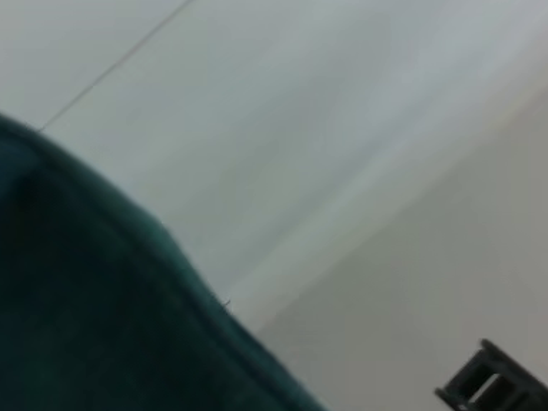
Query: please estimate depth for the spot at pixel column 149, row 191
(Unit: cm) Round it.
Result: 80 cm.
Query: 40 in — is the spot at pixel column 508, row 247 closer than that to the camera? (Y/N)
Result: N.
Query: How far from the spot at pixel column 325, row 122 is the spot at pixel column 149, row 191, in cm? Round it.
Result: 26 cm.
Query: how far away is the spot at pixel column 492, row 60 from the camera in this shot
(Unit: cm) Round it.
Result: 126 cm.
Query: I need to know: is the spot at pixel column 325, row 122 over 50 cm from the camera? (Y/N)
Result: Y.
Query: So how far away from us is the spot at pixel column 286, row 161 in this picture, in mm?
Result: 990 mm.
